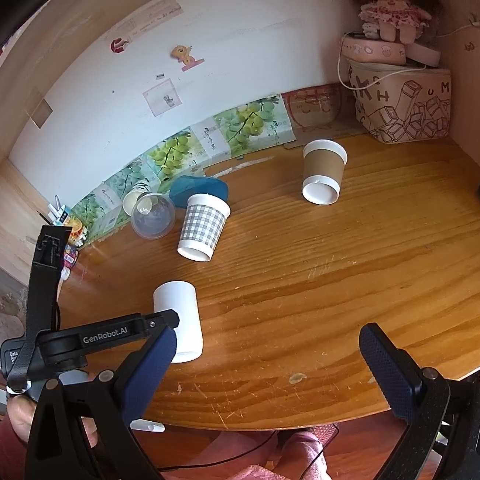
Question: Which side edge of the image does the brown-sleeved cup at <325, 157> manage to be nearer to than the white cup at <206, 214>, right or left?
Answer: Right

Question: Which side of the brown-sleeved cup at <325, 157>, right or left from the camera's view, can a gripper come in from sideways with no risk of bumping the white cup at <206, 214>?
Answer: Right

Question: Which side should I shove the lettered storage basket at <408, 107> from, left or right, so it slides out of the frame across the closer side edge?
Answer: Left

